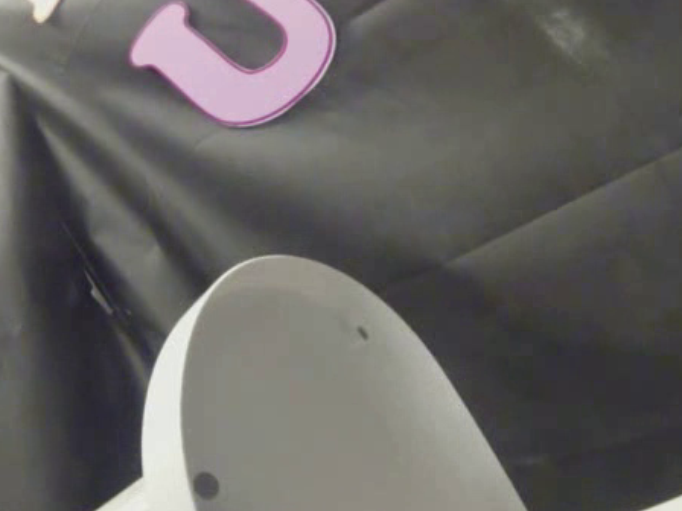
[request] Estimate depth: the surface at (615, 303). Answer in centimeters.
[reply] 58.2 centimeters
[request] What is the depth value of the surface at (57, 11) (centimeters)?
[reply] 75.5 centimeters
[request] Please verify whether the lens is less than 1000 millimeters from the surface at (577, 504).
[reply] yes
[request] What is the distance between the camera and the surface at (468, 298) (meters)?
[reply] 0.666 meters
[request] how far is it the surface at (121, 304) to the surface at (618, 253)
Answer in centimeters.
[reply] 71.3 centimeters
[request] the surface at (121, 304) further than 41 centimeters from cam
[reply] yes
